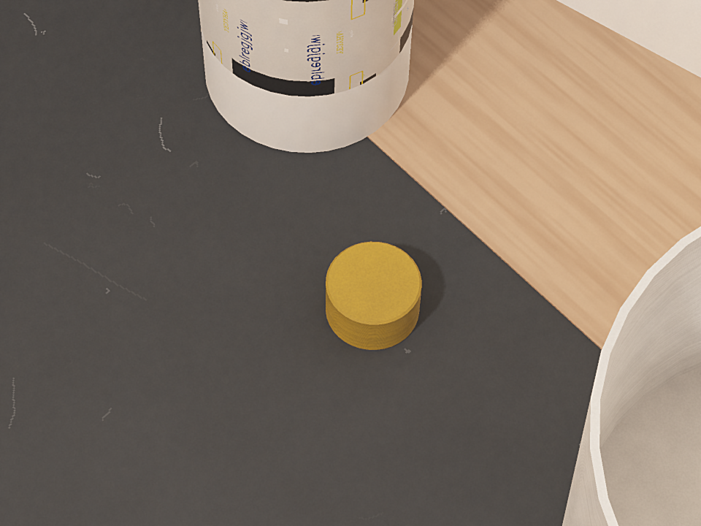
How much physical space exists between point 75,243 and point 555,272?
19.5 cm

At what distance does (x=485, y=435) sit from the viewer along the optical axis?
702 millimetres

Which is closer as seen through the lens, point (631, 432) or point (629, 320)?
point (629, 320)

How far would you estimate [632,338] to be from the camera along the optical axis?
631 millimetres

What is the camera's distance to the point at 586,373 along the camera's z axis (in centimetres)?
71.6

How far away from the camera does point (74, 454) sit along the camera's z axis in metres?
0.695

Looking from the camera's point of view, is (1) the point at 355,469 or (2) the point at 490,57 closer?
(1) the point at 355,469

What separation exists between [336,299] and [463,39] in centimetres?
15.4

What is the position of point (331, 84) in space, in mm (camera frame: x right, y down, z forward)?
(-7, -71, 727)

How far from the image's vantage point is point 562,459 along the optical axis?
697 millimetres

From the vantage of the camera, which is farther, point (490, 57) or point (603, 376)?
point (490, 57)

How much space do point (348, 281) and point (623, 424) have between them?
119 millimetres

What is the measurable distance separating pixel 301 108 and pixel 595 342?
15.0cm

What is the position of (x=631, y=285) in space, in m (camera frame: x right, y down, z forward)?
(0.113, 0.009, 0.736)

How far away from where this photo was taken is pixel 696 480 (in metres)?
0.688

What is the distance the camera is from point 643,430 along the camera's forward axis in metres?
0.698

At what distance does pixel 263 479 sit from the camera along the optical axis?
691 millimetres
